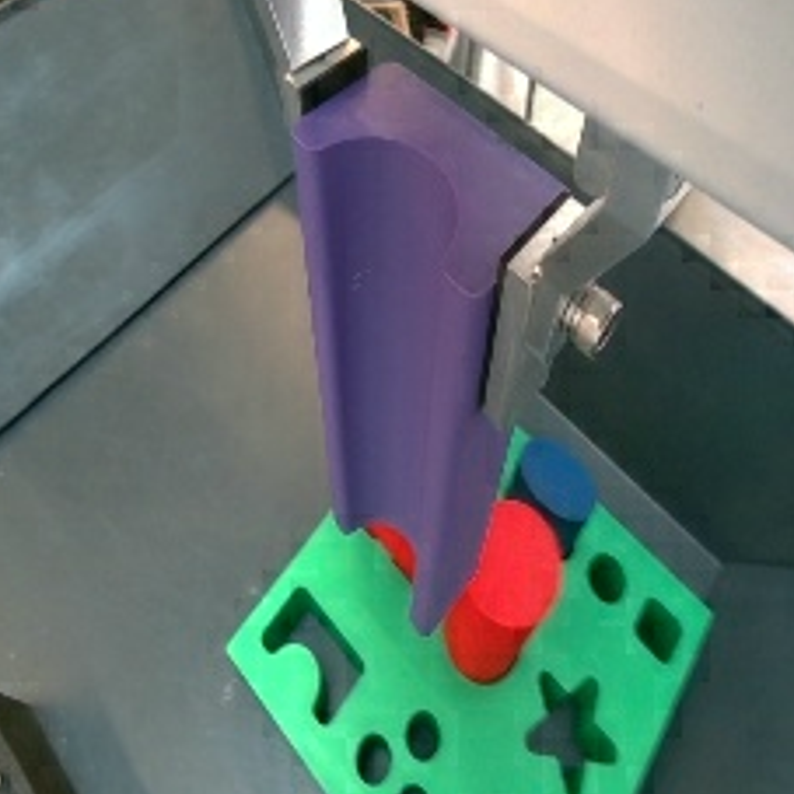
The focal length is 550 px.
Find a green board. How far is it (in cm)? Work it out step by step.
Position in the image: (417, 753)
Endpoints: (246, 678), (687, 678)
Size in pixels = 687 − 246 = 441 px
Physical size ≈ 28.1 cm
Depth = focal length × physical size ÷ size in pixels = 550 × 28.1 ÷ 441 = 35.0 cm
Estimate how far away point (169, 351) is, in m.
0.500
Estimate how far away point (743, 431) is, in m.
0.373
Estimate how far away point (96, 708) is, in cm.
38.1
